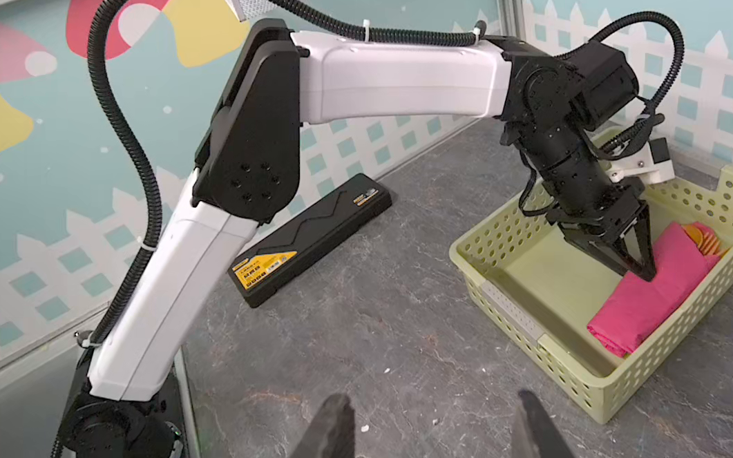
In this picture, how far from the camera is the spot at pixel 378,137?
A: 150.9 centimeters
B: 85.2 centimeters
C: 48.2 centimeters
D: 27.2 centimeters
-> B: 85.2 centimeters
How far does the spot at pixel 55,385 lie from the point of view of this shot?
A: 69.4 centimeters
B: 35.5 centimeters
-> A: 69.4 centimeters
The spot at pixel 275,266 and the spot at pixel 421,86: which is further from the camera?
A: the spot at pixel 421,86
B: the spot at pixel 275,266
-> B: the spot at pixel 275,266
